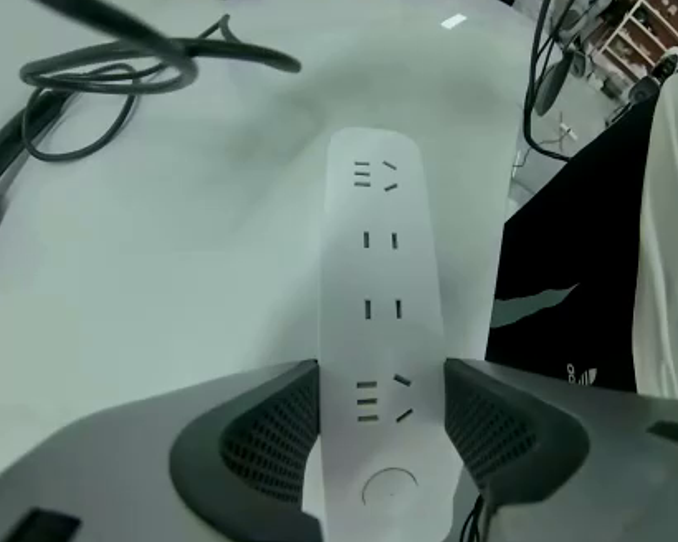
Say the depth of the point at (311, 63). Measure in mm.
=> Along the camera's viewing axis, the point at (311, 63) is 177 millimeters out.
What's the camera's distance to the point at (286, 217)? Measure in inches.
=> The camera sees the point at (286, 217) at a depth of 5.4 inches.
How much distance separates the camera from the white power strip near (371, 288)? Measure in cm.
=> From the viewpoint of this photo, the white power strip near (371, 288) is 11.1 centimeters away.
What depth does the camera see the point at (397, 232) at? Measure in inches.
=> In this image, the depth of the point at (397, 232) is roughly 5.0 inches.
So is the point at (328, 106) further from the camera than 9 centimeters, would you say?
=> yes
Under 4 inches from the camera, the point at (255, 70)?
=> no
